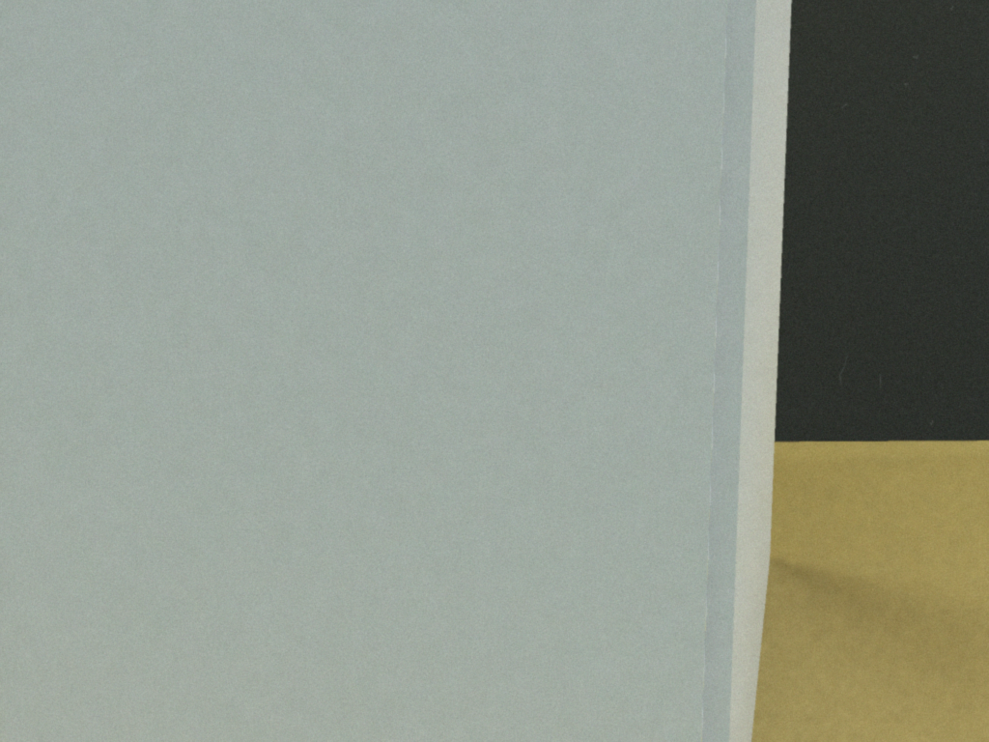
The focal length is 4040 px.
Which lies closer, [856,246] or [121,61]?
[121,61]

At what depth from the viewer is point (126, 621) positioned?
2.339 feet

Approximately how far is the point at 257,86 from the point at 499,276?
2.06 inches

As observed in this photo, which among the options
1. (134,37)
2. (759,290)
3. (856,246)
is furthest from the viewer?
(856,246)

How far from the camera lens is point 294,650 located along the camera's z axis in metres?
0.711

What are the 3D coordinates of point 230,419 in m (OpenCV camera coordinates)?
(-0.046, 0.008, 0.702)

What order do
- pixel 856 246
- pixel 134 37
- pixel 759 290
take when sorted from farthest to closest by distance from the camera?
pixel 856 246, pixel 759 290, pixel 134 37

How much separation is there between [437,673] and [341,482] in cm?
3.8

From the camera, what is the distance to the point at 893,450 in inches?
44.67

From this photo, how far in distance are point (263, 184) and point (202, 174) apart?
0.011m

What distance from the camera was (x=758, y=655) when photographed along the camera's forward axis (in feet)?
3.097

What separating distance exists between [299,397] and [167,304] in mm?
28

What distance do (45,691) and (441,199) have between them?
4.54 inches

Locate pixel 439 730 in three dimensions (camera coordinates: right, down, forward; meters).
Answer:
(-0.010, 0.063, 0.713)

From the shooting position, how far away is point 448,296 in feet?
2.272

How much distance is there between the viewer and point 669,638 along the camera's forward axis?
2.310 ft

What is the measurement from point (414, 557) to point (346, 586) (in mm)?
13

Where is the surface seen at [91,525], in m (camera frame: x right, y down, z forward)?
(-0.071, 0.027, 0.709)

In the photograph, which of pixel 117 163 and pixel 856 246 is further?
pixel 856 246

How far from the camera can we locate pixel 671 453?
0.696 m

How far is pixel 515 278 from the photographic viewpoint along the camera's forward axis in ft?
2.265

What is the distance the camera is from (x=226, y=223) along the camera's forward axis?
693 millimetres
